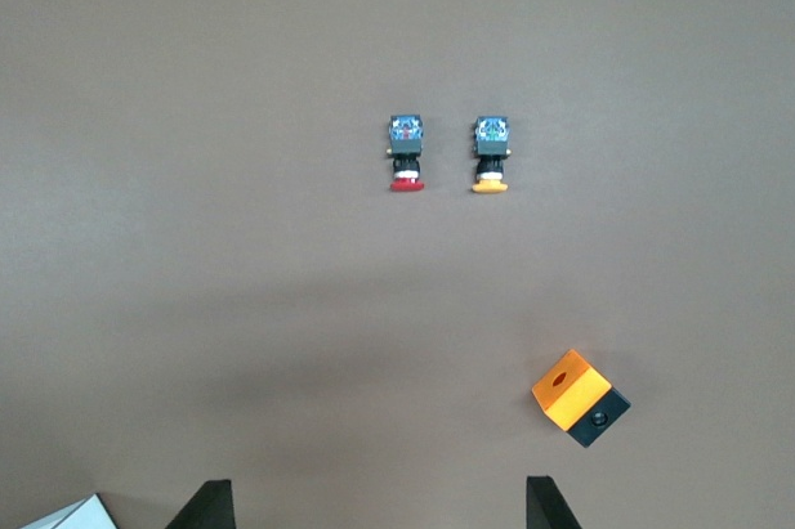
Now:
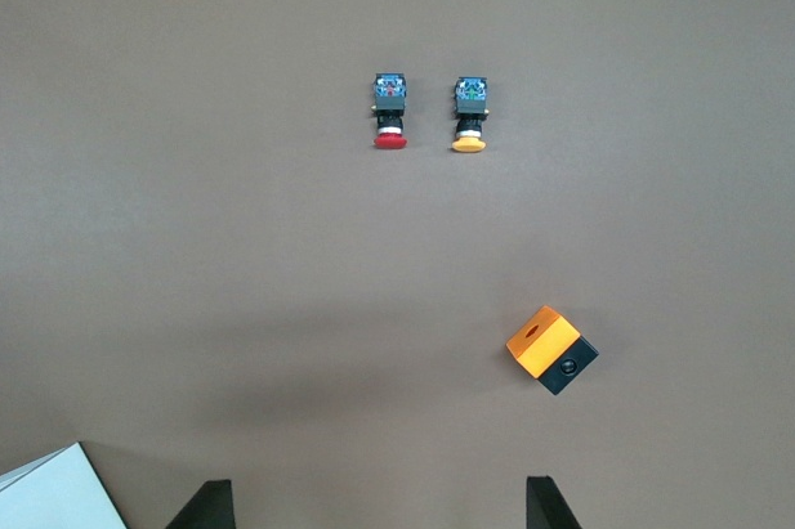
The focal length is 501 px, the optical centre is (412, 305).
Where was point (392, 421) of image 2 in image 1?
[414, 468]
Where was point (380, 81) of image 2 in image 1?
[396, 124]
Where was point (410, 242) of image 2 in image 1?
[429, 287]
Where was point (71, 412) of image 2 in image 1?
[87, 463]
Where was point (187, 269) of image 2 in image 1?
[200, 319]
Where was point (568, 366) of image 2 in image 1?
[599, 418]
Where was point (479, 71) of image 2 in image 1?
[499, 108]
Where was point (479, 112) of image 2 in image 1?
[501, 153]
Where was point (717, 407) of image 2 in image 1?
[753, 449]
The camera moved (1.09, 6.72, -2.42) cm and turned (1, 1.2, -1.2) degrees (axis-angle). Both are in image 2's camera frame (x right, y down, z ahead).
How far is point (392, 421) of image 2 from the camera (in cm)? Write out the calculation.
Same point in image 1: (414, 468)
Lens distortion: small
Without the rotation = (414, 468) rotated by (-1, -1.2, 1.2) degrees = (400, 478)
Disparity in y = 478 − 421 = 57 px
Pixels from centre = 478 − 305 = 173 px
Depth = (focal length × move down − pixels from centre × move ahead) / disparity = (501 × 6.72 − 173 × (-2.42)) / 57 = (3366.72 − (-418.66)) / 57 = 3785.38 / 57 = 66.4 cm
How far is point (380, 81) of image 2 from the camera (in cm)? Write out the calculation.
Same point in image 1: (396, 124)
Lens distortion: small
Without the rotation = (396, 124) rotated by (-1, -1.2, 1.2) degrees = (389, 133)
Disparity in y = 133 − 81 = 52 px
Pixels from centre = 133 − 305 = -172 px
Depth = (focal length × move down − pixels from centre × move ahead) / disparity = (501 × 6.72 − (-172) × (-2.42)) / 52 = (3366.72 − 416.24) / 52 = 2950.48 / 52 = 56.7 cm
